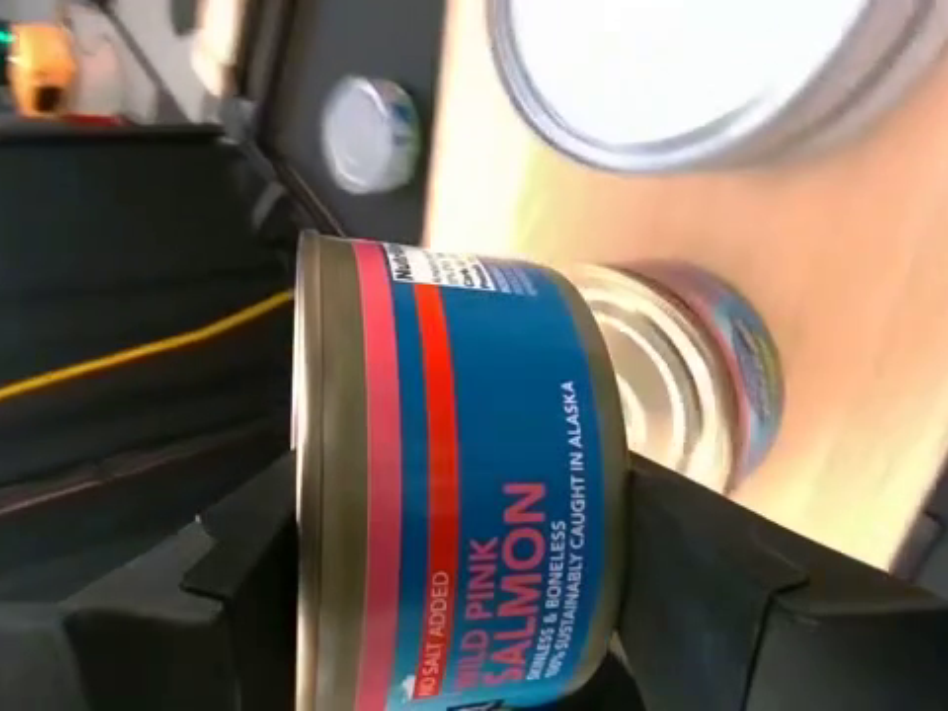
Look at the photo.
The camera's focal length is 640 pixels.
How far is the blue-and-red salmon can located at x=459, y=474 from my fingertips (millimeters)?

31

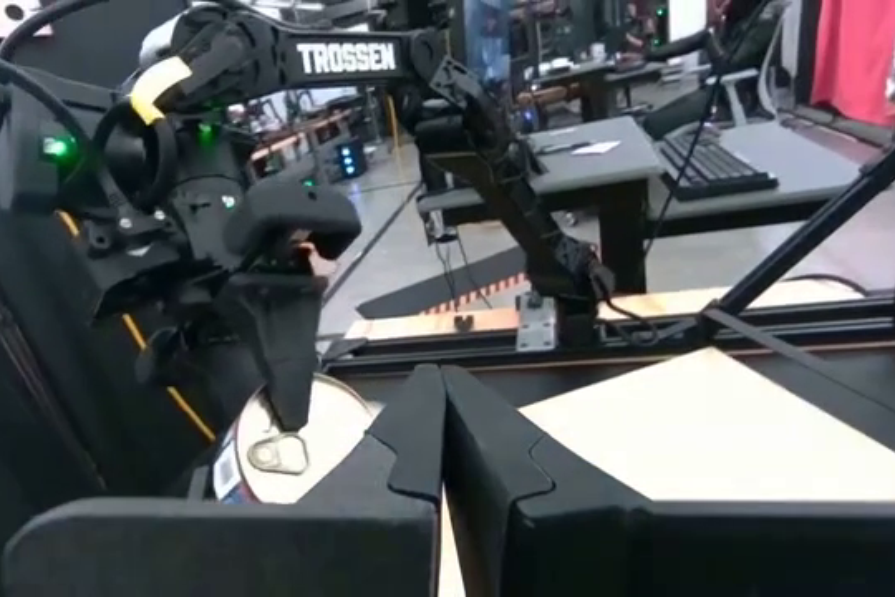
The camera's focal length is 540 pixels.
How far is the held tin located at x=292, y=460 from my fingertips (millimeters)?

165

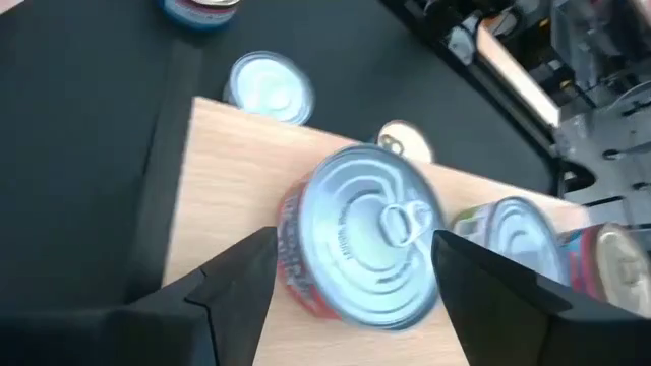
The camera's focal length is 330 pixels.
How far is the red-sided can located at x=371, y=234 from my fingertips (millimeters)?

43

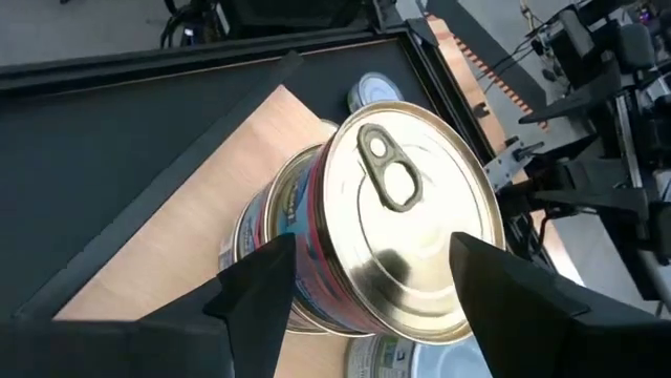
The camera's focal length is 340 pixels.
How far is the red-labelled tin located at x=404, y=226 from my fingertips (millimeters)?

18

